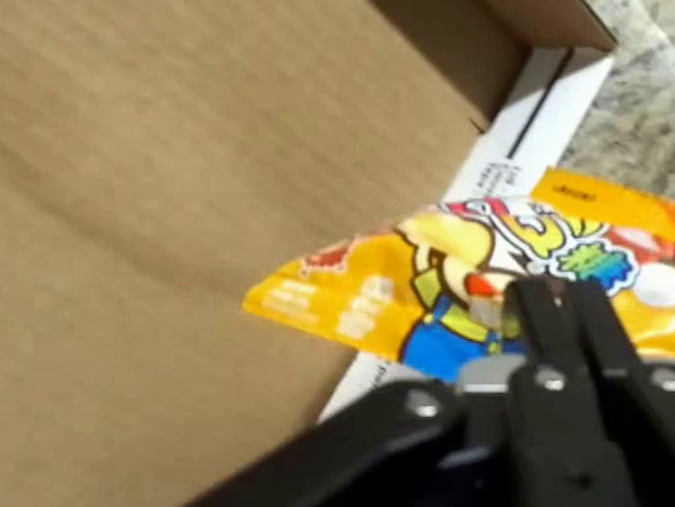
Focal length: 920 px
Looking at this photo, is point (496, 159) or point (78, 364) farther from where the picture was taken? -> point (496, 159)
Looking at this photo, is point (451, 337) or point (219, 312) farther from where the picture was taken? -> point (219, 312)
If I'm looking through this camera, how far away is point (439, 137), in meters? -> around 0.318 metres
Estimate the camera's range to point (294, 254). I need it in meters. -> around 0.298 metres
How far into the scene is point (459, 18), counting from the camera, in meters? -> around 0.314 metres
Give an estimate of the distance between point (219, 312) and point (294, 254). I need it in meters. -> around 0.030 metres
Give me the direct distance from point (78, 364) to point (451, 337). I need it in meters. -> around 0.134 metres
